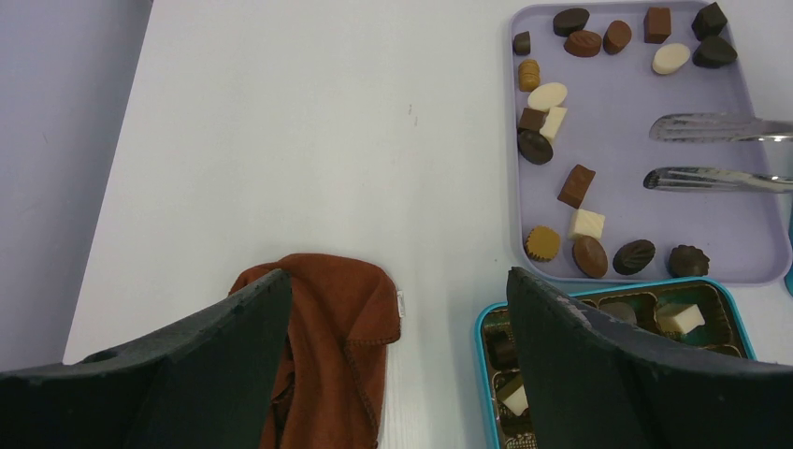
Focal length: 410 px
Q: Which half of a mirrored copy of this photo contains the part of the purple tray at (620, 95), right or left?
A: Left.
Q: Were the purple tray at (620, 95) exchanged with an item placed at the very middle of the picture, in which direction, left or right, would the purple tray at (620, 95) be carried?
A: Left.
